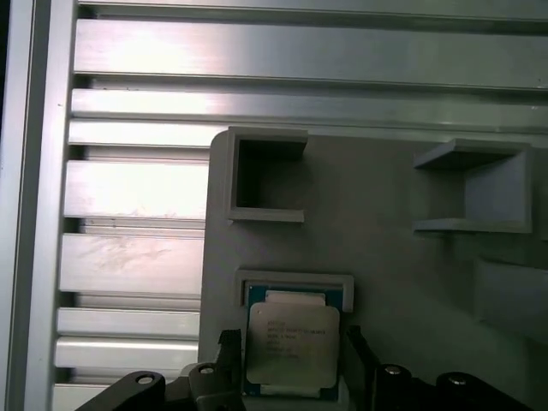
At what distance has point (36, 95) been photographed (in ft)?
0.612

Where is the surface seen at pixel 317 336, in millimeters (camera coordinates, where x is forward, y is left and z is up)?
(159, -21, -60)

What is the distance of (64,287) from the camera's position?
0.596ft

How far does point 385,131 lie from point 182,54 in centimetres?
12.1

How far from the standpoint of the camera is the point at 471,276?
0.176 meters

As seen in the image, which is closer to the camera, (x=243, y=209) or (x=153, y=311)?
(x=243, y=209)

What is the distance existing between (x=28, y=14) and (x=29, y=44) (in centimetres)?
1.8

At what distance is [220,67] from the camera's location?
0.617 feet

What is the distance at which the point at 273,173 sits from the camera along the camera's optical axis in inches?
7.02

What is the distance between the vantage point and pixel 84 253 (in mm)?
183

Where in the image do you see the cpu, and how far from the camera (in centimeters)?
(291, 344), 15.9 centimeters

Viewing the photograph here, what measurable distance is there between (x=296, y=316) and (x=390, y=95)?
130 millimetres

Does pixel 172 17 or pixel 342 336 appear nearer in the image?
pixel 342 336

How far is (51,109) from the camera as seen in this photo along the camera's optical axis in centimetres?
18.6

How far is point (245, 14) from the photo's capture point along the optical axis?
0.625 feet

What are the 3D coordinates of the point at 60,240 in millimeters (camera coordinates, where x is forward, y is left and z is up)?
(184, 115, -17)

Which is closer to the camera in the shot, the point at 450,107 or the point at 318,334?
the point at 318,334

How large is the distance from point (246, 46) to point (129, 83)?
69 millimetres
